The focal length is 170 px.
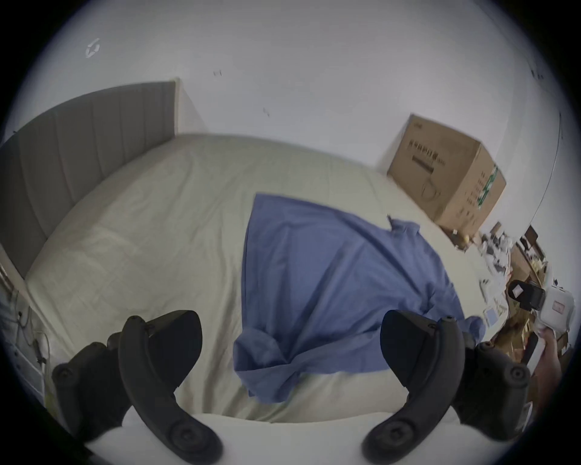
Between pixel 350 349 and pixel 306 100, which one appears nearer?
pixel 350 349

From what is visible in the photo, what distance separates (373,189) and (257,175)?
20.53 inches

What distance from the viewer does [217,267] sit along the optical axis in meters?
0.265

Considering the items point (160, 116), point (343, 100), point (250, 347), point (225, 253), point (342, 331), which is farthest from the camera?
point (343, 100)

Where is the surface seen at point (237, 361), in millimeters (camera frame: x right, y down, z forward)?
(-63, 152, 161)

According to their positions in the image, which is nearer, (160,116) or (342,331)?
(342,331)

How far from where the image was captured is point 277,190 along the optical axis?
0.492 meters

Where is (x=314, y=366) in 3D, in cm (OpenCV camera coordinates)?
(3.1, 17.3, 17.9)

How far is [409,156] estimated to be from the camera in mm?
879

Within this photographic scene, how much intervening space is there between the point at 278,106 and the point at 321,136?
33.1cm

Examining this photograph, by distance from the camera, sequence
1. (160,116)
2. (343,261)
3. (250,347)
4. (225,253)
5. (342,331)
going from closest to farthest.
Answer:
(250,347)
(342,331)
(225,253)
(343,261)
(160,116)

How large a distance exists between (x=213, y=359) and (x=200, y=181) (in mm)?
455

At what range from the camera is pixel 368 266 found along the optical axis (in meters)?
0.343

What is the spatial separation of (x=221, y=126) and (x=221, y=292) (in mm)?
1050

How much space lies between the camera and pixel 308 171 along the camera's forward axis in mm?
670

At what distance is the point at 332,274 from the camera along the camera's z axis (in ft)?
1.007

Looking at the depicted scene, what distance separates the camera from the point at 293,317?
233 mm

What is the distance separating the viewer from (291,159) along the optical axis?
73.8cm

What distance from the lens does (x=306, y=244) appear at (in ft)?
1.146

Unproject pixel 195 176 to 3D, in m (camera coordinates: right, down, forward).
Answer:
(-0.296, -0.174, 0.462)

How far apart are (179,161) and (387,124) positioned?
48.23 inches

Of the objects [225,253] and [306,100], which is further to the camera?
[306,100]

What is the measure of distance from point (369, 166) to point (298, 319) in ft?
3.876
